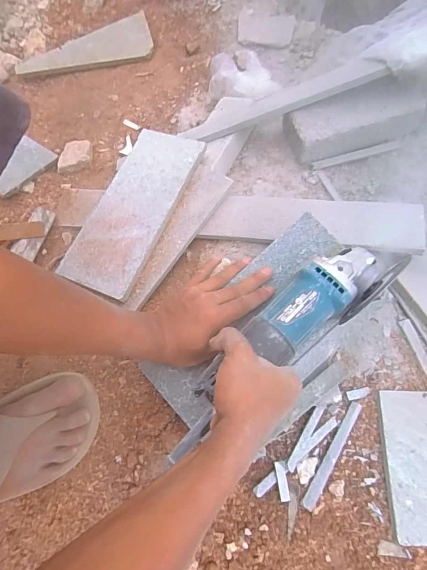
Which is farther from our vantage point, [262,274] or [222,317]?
[262,274]

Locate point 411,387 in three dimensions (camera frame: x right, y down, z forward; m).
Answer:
(0.277, 0.144, 0.509)

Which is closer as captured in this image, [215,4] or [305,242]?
[305,242]

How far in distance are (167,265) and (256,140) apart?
0.314 m

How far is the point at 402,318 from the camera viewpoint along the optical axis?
1.770 feet

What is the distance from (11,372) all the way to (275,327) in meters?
0.385

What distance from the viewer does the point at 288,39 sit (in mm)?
778

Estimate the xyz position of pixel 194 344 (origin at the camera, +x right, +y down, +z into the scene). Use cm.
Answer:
(-2.2, 6.7, 40.7)

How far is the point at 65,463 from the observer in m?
0.433

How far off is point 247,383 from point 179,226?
0.323 m

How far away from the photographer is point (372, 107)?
58.9cm

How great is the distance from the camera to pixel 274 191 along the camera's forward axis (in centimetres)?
61.3

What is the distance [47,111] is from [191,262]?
1.553 feet

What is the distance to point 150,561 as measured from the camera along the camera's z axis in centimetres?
23.2

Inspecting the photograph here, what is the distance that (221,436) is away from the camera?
0.975ft

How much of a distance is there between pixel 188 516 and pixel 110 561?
2.21 inches

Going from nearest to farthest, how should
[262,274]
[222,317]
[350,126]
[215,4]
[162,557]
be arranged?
[162,557] < [222,317] < [262,274] < [350,126] < [215,4]

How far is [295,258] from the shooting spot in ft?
1.525

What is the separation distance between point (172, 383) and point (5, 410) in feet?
0.652

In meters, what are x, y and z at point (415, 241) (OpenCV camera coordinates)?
(0.287, -0.062, 0.516)

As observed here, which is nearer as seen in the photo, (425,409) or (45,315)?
(45,315)

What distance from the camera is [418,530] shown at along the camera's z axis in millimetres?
442

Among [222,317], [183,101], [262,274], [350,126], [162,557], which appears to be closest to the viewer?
[162,557]
